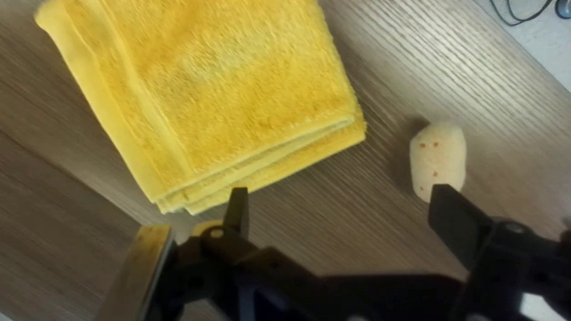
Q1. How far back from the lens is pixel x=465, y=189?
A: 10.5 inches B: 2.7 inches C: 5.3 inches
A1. A

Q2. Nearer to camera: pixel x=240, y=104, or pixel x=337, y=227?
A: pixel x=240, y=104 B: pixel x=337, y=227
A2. A

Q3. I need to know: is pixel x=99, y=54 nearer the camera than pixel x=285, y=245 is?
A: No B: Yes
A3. B

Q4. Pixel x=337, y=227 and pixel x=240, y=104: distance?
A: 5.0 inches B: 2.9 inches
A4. A

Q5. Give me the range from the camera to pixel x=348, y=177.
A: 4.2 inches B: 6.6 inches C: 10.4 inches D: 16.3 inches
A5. C

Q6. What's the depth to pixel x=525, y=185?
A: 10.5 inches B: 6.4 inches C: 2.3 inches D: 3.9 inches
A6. A

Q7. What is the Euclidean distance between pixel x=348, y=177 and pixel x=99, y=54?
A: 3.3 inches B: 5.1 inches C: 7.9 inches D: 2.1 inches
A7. C

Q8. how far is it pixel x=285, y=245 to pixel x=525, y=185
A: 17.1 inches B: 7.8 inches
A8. B

